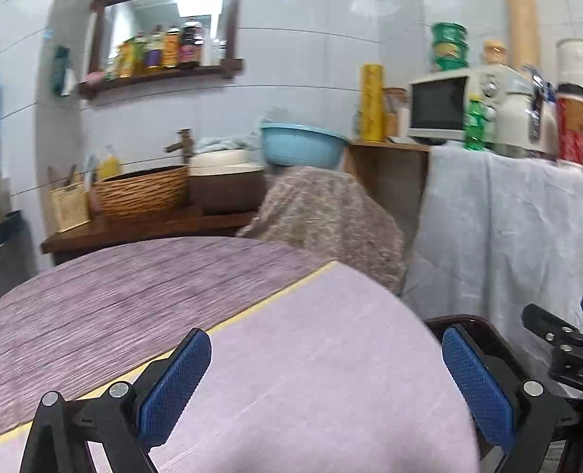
I want to know how far the spot at pixel (493, 268) is from the spot at pixel (225, 362). In cm, please. Return JSON.
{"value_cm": 58.6}

Depth reading at the spot at pixel (399, 282) (cm)? Return JSON.
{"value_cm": 106.5}

the spot at pixel (352, 46) or the spot at pixel (225, 362) nearer to camera
Return JSON.
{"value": "spot at pixel (225, 362)"}

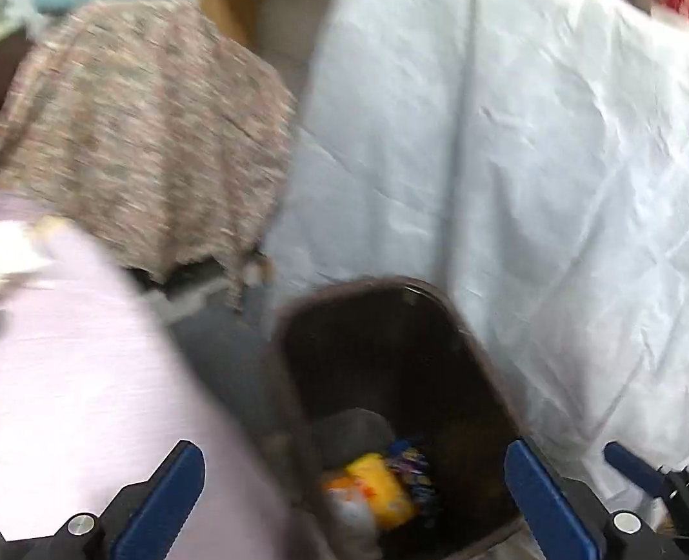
I want to know how far the spot at pixel (28, 291) is from the spot at pixel (444, 39). In cm, please. Return JSON.
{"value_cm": 44.4}

Depth reading at the spot at pixel (675, 351) (cm)? Return JSON.
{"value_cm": 24.4}

the spot at pixel (221, 184) or the spot at pixel (344, 68) nearer to camera
Return JSON.
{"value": "spot at pixel (344, 68)"}

